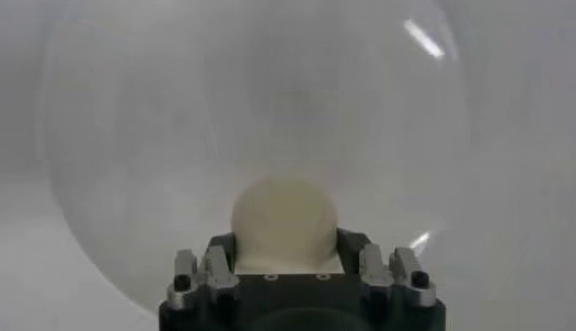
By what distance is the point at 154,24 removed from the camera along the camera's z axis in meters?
0.240

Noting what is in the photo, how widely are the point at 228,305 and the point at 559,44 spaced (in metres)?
0.378

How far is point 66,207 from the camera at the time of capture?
0.238m

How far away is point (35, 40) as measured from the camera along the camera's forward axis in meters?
0.232

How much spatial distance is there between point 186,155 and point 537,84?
324mm

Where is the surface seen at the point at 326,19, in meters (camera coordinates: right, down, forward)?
(0.029, -0.111, 0.272)

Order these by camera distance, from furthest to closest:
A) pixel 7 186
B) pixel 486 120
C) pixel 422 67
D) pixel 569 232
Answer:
pixel 569 232
pixel 486 120
pixel 422 67
pixel 7 186

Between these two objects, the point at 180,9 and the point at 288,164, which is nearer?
the point at 180,9

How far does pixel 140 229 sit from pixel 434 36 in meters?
0.264

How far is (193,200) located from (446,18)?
25.8cm

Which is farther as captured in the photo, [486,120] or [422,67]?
[486,120]

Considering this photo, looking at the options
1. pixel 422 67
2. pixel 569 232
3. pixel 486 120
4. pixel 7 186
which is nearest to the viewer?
pixel 7 186

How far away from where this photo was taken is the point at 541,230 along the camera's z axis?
1.203 feet

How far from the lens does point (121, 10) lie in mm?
227

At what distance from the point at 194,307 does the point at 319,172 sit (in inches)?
6.63

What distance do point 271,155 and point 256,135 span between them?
0.019m

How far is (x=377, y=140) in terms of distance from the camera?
0.297 m

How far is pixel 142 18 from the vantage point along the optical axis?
0.236 metres

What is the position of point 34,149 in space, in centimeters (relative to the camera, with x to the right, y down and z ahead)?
(-17.6, -1.1, 24.0)

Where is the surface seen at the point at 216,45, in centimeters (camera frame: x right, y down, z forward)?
(-5.2, -8.7, 25.7)

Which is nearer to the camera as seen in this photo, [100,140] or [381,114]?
[100,140]

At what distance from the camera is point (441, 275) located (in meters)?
0.342

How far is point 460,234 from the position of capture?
341 millimetres
